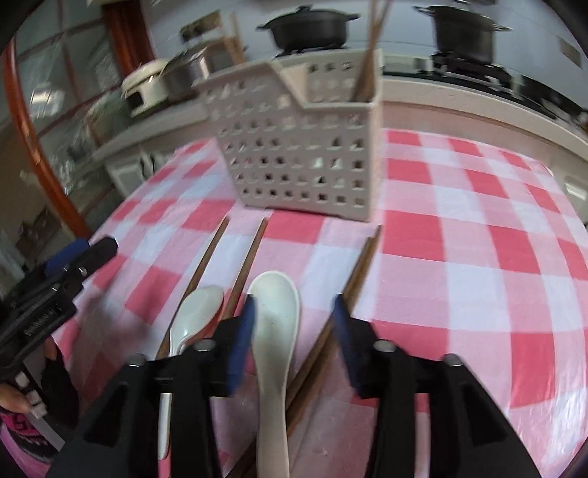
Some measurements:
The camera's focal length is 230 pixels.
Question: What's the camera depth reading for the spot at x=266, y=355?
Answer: 13.0 cm

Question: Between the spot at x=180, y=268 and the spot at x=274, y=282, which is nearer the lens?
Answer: the spot at x=274, y=282

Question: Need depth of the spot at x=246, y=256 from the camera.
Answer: 20.5 cm

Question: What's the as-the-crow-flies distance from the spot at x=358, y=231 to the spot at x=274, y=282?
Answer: 8.5 cm

